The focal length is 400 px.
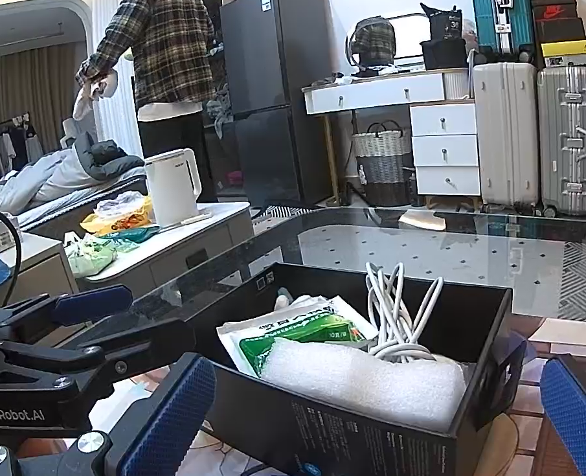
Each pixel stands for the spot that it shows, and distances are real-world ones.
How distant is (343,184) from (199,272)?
2136 mm

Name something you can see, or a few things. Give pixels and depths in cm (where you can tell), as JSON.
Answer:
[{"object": "white kettle", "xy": [172, 188], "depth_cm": 120.6}, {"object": "coiled white cable", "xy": [399, 311]}, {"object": "black open box", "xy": [379, 460], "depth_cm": 14.2}, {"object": "person", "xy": [166, 59], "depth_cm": 142.7}]

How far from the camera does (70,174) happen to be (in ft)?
5.98

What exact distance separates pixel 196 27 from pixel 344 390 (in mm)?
1696

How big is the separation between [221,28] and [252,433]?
280.1cm

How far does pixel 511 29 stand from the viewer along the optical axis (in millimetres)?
1461

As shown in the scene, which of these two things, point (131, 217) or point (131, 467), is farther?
point (131, 217)

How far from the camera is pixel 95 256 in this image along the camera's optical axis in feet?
3.04

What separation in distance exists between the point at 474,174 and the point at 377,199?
635mm

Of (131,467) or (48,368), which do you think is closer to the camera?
(131,467)

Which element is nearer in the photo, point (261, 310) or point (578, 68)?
point (261, 310)

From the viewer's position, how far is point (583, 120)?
1.35 metres

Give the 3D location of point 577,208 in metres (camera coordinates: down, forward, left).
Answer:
(-0.146, 1.492, -1.295)

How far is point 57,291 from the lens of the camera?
72.0 centimetres

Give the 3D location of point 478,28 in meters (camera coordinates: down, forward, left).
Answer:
(-1.022, 1.563, -0.832)

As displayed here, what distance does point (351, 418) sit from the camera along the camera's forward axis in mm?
142

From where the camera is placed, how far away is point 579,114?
135.2 centimetres

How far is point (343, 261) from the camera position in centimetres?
51.2
